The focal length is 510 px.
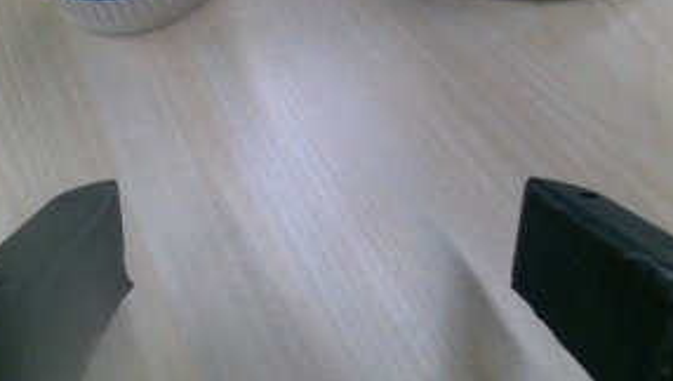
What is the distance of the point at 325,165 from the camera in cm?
13.3

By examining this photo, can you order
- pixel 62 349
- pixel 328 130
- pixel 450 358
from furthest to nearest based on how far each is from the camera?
1. pixel 328 130
2. pixel 450 358
3. pixel 62 349

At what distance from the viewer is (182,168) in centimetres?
13.1

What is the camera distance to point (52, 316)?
0.064 metres

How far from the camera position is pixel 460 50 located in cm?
15.3

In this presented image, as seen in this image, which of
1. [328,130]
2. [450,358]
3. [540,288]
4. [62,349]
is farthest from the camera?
[328,130]

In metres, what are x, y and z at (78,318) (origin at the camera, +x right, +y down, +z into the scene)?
(-0.038, 0.019, 0.073)

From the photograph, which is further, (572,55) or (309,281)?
(572,55)

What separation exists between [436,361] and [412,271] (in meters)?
0.020

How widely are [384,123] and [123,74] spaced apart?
77 millimetres

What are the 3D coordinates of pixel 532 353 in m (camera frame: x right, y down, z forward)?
(0.041, 0.035, 0.115)

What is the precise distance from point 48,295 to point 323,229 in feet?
0.235

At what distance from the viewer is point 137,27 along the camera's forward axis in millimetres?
149

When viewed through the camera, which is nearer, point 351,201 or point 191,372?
point 191,372

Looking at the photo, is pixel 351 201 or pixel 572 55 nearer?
pixel 351 201

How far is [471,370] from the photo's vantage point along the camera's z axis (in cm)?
11.3

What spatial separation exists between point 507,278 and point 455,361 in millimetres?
23

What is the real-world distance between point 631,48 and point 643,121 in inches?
1.00

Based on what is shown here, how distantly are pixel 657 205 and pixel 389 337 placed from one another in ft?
0.242

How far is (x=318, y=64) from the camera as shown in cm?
14.8

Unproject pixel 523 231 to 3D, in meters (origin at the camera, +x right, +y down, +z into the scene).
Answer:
(0.032, 0.007, 0.094)

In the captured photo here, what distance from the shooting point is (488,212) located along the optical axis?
0.130m

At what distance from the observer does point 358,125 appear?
0.457ft
